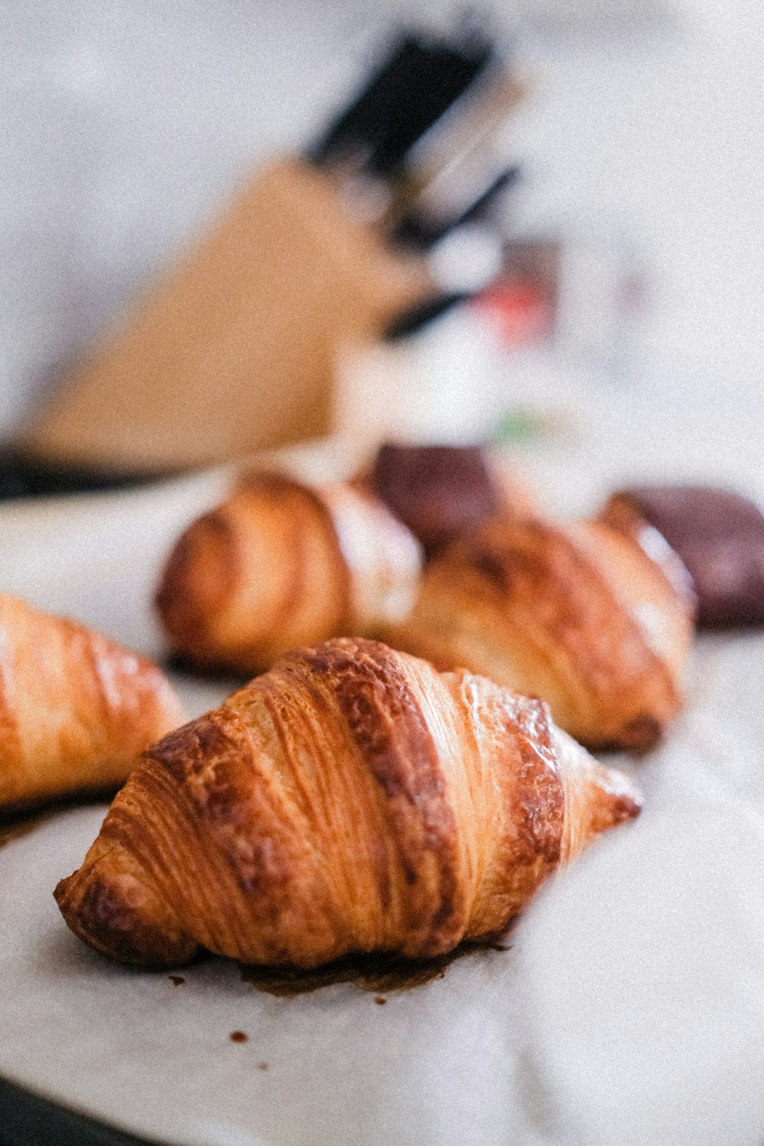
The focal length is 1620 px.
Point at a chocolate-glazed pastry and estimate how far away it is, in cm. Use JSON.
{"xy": [441, 490], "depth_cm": 65.8}
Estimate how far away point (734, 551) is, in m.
0.65
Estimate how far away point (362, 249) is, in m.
0.83
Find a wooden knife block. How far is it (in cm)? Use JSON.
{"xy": [234, 338], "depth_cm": 83.6}
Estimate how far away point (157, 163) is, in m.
0.96
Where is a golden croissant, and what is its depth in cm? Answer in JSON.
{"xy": [339, 817], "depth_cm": 43.0}
